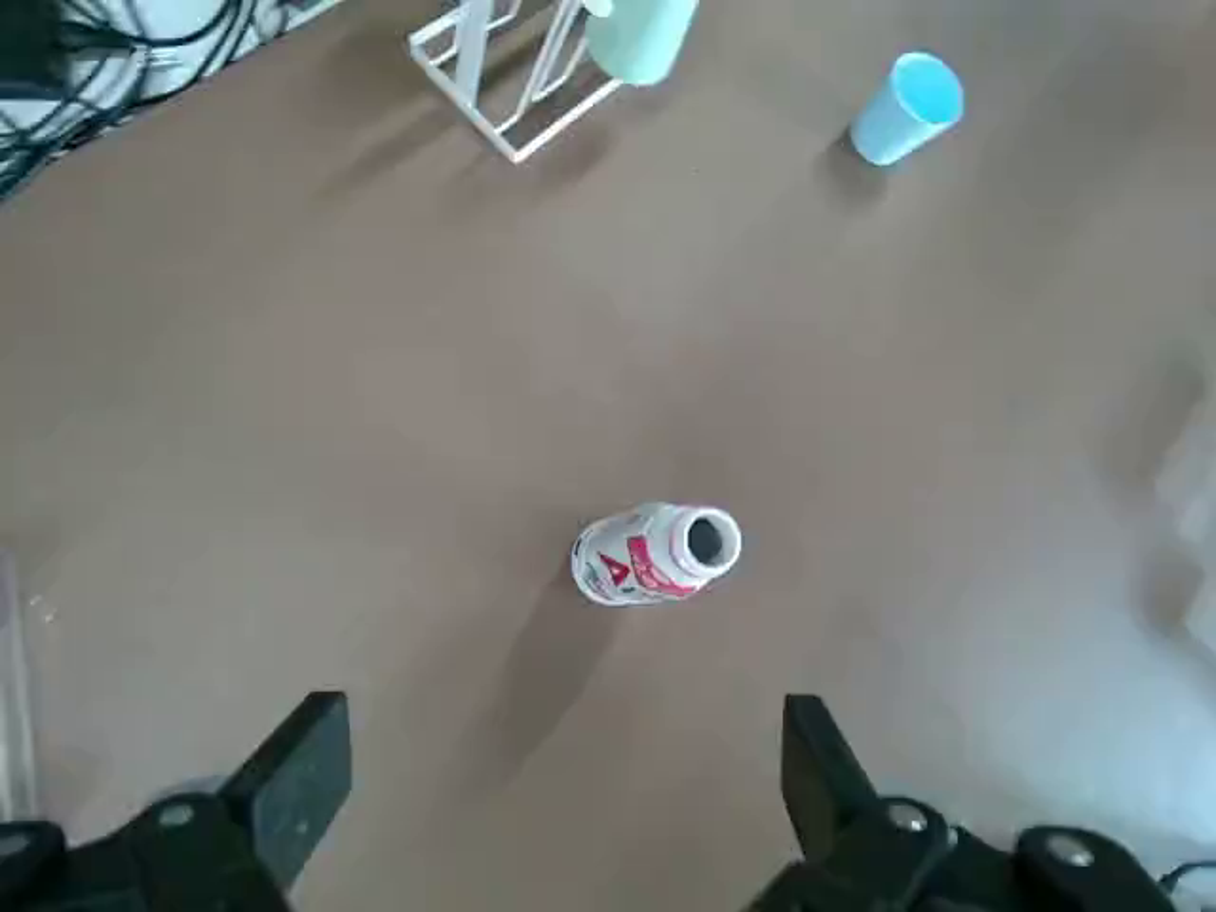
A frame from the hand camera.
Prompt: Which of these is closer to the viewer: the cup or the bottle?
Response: The bottle is closer to the camera.

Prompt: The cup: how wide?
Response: Roughly 0.071 m.

